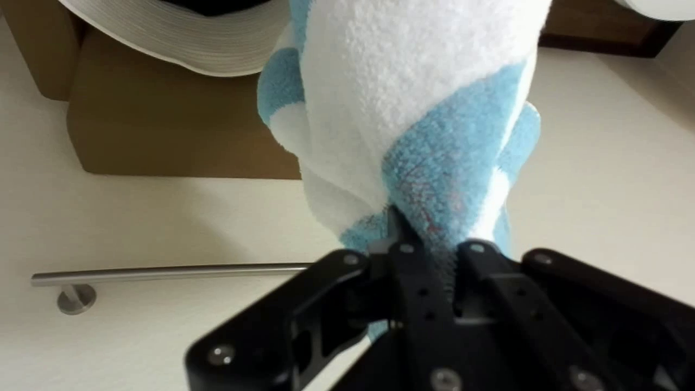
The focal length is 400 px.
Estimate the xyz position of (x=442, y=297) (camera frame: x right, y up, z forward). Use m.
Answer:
(0.023, -0.025, 0.098)

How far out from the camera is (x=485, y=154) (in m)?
0.14

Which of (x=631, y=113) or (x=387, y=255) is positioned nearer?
(x=387, y=255)

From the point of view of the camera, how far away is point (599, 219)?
942 mm

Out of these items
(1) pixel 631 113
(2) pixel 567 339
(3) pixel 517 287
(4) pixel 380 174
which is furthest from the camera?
(1) pixel 631 113

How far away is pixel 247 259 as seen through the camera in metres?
0.70

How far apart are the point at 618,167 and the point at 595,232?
30.2 cm

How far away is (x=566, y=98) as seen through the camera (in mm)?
1305

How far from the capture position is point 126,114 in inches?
26.90

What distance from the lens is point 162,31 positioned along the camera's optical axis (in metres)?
0.70

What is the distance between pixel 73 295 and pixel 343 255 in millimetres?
607

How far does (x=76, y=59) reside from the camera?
736 mm

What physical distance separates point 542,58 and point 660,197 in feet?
2.26

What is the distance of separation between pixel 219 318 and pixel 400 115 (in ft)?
1.90

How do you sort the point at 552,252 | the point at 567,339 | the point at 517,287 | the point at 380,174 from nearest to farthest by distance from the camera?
the point at 567,339, the point at 517,287, the point at 552,252, the point at 380,174

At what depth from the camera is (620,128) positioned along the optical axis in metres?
1.24

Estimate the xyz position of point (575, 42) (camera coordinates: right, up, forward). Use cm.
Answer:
(90.8, 62.1, 161.0)

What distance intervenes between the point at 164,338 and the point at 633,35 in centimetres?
198.6

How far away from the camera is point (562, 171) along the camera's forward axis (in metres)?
1.04

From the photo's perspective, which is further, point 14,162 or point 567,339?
point 14,162

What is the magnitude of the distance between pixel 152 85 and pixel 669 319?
78.2cm

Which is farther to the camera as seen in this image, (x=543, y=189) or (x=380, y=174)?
(x=543, y=189)

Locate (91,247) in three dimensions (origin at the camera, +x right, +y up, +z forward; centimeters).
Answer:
(-42.9, -8.5, 66.1)
